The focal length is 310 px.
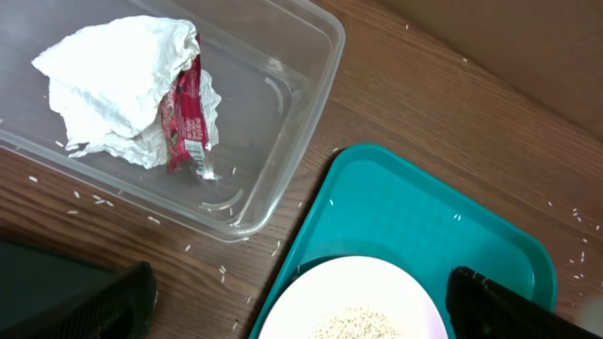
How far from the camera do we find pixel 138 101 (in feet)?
0.78

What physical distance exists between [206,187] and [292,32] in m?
0.16

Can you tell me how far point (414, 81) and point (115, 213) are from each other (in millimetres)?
358

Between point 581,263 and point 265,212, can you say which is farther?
point 581,263

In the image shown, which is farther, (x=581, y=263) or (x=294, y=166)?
(x=581, y=263)

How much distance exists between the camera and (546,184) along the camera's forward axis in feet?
1.34

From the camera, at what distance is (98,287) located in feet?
0.24

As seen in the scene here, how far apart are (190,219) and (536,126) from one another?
1.541ft

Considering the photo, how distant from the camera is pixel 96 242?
249mm

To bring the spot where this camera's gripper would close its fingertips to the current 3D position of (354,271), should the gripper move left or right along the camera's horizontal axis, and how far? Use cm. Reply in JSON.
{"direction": "right", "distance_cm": 5.0}

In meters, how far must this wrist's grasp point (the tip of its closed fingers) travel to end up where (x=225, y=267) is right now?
0.20

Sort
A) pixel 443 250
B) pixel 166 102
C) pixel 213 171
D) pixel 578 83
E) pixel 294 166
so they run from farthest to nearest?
pixel 578 83, pixel 443 250, pixel 294 166, pixel 213 171, pixel 166 102

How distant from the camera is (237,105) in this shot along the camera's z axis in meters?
0.31

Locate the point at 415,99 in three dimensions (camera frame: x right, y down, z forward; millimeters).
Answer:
(140, -88, 379)

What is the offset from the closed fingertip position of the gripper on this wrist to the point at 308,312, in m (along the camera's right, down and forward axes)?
(0.006, 0.093, 0.178)

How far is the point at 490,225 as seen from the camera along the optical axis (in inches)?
14.04

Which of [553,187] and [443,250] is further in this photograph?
[553,187]

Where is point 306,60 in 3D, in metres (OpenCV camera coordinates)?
(0.004, -0.111, 0.311)

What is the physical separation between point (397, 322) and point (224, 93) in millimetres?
281

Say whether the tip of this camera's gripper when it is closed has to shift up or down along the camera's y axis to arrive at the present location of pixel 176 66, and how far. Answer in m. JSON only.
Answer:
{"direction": "up", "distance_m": 0.114}

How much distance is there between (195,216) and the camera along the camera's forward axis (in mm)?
272

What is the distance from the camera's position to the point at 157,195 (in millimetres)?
268

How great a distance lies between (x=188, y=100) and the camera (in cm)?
26.5

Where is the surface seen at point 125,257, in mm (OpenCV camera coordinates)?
(-147, 73, 252)

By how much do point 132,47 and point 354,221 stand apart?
0.25 meters

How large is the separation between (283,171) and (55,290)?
0.20m

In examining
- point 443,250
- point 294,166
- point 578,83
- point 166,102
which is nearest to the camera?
point 166,102
